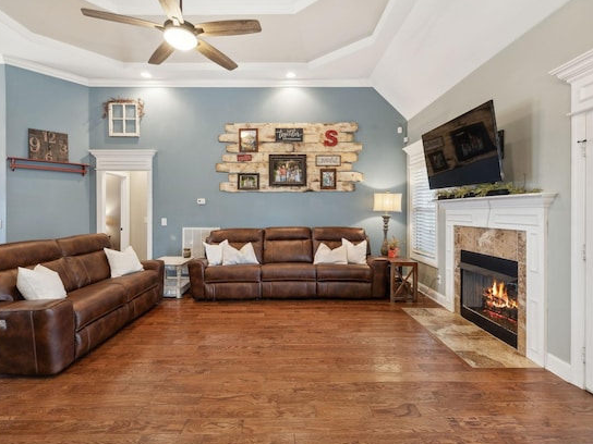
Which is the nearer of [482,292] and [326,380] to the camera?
[326,380]

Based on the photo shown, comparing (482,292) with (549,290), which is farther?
(482,292)

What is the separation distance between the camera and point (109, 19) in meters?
2.57

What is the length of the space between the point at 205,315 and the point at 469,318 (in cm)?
306

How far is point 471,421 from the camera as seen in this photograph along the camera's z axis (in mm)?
1815

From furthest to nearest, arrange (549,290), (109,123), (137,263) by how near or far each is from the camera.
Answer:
(109,123), (137,263), (549,290)

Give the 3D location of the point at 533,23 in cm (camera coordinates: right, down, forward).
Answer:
(193, -163, 250)

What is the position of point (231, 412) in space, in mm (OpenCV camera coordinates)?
(-405, 1185, 1851)

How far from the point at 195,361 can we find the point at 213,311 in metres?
1.31

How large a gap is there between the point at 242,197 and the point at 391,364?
3.51 meters

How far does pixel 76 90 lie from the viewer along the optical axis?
4.80m

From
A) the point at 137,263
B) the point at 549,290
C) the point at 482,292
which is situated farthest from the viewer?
the point at 137,263

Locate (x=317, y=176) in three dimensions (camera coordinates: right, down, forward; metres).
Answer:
(0.35, -0.77, 5.08)

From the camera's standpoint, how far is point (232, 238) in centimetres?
479

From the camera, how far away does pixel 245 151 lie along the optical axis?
5.07m

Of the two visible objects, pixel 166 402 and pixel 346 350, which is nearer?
pixel 166 402

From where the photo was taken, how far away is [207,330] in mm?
3154

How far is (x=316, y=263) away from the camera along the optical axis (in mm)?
4440

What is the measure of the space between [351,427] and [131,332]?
243 centimetres

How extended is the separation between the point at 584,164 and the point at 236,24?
2891 mm

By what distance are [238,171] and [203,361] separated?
329cm

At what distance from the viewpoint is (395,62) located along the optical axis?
4202 millimetres

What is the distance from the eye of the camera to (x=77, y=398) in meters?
1.97
